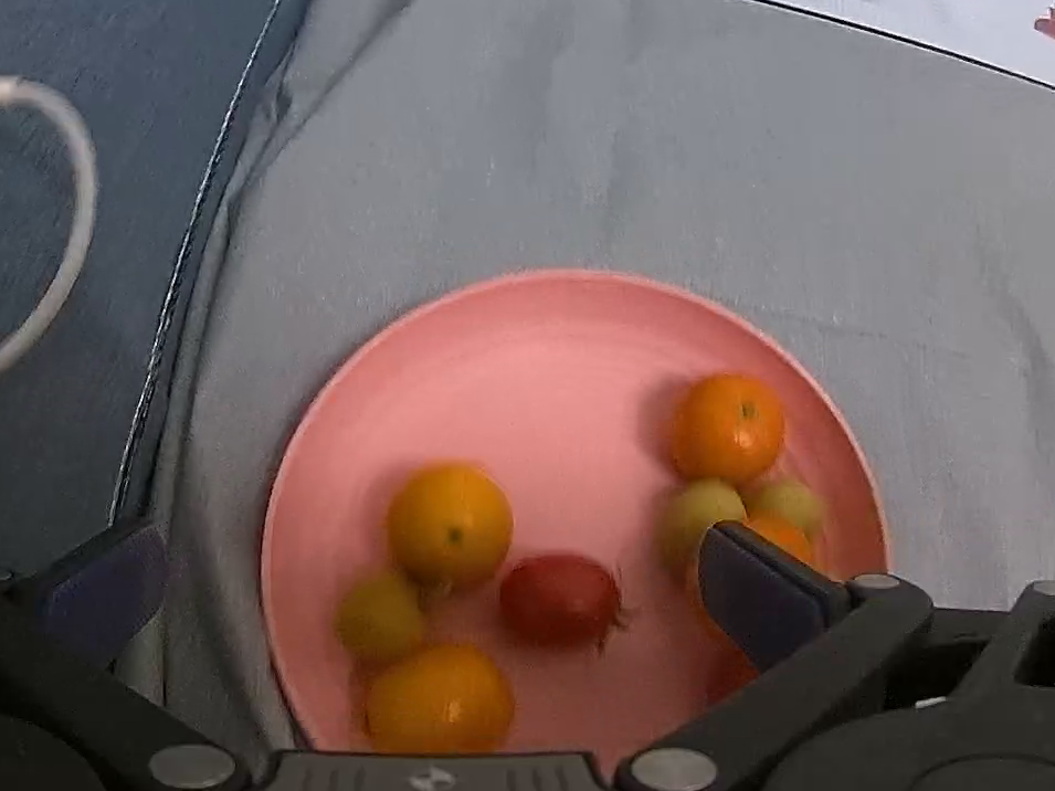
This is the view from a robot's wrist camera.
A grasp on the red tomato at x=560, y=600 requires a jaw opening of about 0.036 metres.
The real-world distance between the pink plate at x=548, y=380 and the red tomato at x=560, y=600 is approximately 0.081 metres.
